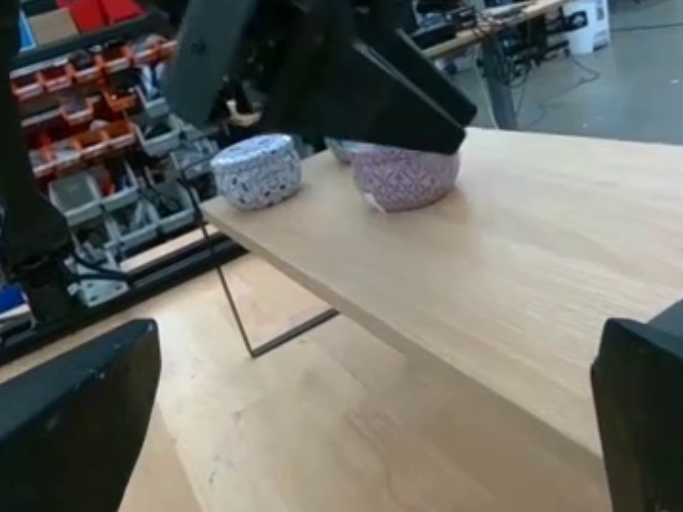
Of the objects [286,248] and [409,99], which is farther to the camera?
[286,248]

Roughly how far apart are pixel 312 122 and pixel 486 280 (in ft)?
0.314

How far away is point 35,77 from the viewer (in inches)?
87.62

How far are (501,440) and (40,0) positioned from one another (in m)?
2.454

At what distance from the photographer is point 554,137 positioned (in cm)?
38.8

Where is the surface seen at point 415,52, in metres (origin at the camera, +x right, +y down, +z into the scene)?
(0.035, -0.098, 0.292)

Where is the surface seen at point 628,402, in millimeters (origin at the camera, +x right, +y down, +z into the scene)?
(46, 23, 100)

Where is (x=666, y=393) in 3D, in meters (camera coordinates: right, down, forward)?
(0.047, 0.020, 0.091)

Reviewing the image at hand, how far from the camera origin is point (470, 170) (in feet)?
1.249

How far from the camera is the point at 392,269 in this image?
0.290 metres

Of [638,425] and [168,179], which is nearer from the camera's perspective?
[638,425]

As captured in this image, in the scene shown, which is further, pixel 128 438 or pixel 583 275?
pixel 583 275

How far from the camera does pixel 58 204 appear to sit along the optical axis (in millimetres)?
2323

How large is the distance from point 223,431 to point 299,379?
7.2 cm

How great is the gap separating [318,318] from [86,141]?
6.748 feet

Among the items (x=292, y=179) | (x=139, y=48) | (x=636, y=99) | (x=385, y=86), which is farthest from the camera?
(x=636, y=99)

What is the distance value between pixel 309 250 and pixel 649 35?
225.74 inches

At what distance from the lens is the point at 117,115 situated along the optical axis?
2341 mm

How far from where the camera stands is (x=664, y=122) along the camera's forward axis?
3.253 m

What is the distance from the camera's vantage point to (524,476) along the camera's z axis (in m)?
0.347

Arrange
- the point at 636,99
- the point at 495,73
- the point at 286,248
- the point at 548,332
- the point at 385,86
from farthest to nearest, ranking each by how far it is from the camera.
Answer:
the point at 636,99
the point at 495,73
the point at 286,248
the point at 385,86
the point at 548,332

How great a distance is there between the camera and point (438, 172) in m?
0.343

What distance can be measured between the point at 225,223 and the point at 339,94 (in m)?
0.209
